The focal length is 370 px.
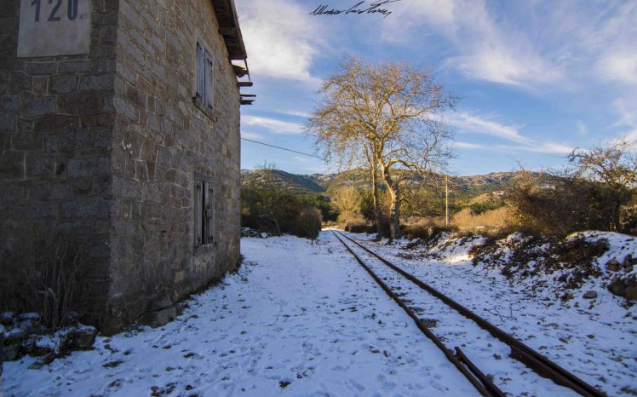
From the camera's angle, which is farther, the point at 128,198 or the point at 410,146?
the point at 410,146

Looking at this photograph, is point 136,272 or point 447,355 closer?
point 447,355

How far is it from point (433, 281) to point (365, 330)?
13.9 ft

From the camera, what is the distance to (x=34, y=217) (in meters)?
4.73

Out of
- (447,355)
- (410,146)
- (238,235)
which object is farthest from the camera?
(410,146)

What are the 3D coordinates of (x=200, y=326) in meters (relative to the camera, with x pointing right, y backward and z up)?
(-1.72, -5.40, -1.87)

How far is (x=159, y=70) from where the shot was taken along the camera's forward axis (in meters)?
5.86

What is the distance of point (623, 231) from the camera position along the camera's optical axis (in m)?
9.16

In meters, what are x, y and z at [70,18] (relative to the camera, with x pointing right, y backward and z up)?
(-3.24, -4.83, 2.35)

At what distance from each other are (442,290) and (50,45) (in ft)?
25.6

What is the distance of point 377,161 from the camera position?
23.6m

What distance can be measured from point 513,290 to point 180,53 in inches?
315

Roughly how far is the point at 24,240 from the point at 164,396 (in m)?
2.96

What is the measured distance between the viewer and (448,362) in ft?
12.7

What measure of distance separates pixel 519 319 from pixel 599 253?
3.09 metres

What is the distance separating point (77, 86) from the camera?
4.75 m

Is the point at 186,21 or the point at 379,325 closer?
the point at 379,325

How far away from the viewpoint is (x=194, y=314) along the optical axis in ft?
19.4

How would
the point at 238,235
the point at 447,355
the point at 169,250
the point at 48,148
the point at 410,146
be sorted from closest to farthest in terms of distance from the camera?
1. the point at 447,355
2. the point at 48,148
3. the point at 169,250
4. the point at 238,235
5. the point at 410,146

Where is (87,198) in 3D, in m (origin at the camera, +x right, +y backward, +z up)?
(-2.91, -4.66, 0.01)

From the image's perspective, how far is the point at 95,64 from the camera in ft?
15.6

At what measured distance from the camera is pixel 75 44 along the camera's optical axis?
189 inches

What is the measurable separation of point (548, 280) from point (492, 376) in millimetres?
5009
